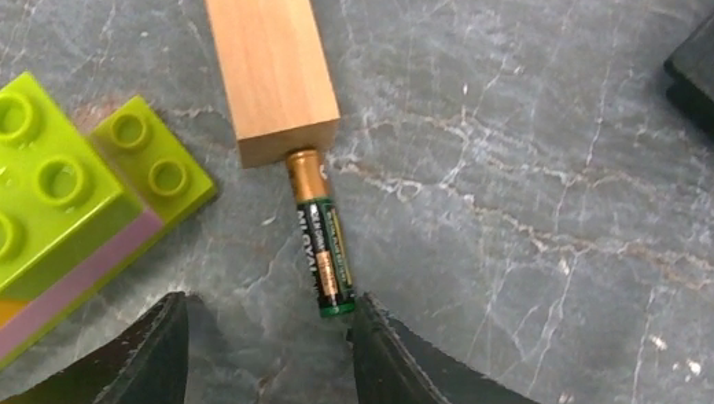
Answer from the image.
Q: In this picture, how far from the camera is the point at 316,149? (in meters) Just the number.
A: 0.154
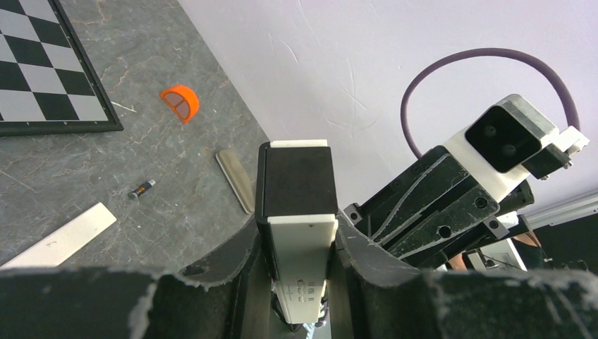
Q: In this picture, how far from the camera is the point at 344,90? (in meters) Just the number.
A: 0.757
